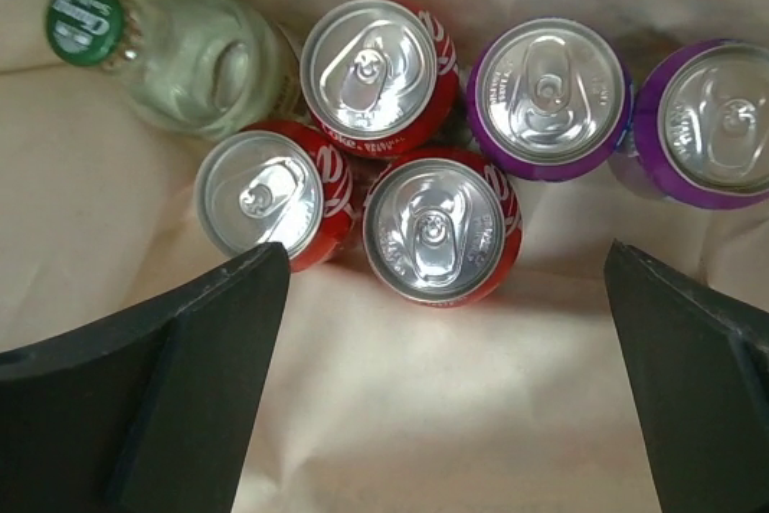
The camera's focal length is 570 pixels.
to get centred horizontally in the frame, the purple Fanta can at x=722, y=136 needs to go left.
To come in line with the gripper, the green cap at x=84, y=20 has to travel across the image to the right.
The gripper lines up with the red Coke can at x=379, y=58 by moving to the left.
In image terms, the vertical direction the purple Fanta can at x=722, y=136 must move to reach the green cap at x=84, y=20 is up.
